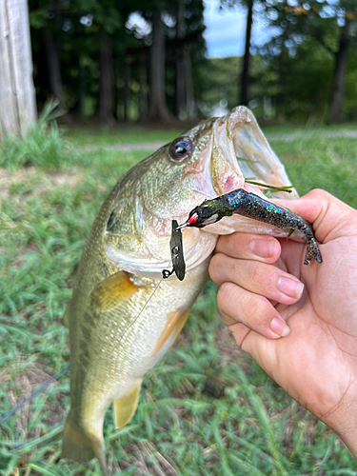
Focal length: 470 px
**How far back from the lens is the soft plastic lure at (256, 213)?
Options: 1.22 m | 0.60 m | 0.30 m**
0.30 m

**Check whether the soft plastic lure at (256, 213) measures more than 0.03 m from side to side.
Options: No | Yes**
No

